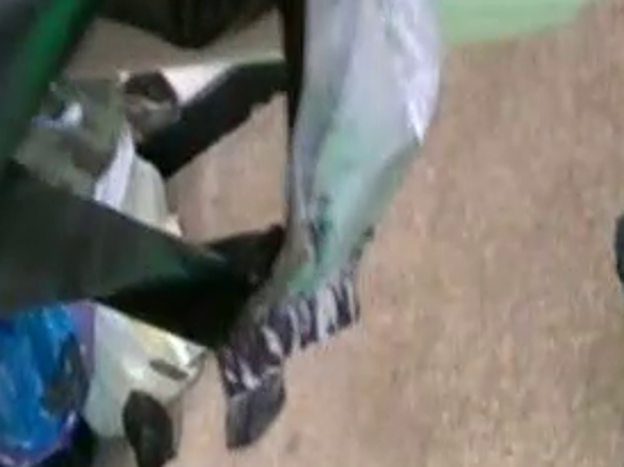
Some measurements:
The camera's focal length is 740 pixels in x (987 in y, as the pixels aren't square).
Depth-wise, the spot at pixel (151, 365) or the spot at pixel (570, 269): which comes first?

spot at pixel (570, 269)

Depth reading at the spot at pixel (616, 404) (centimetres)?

42.0

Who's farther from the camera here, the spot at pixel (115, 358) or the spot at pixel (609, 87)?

spot at pixel (115, 358)

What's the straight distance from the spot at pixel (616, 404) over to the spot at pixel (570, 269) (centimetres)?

7.4

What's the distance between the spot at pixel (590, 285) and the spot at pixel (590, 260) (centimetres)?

1.3

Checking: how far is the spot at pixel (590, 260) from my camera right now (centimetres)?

46.6

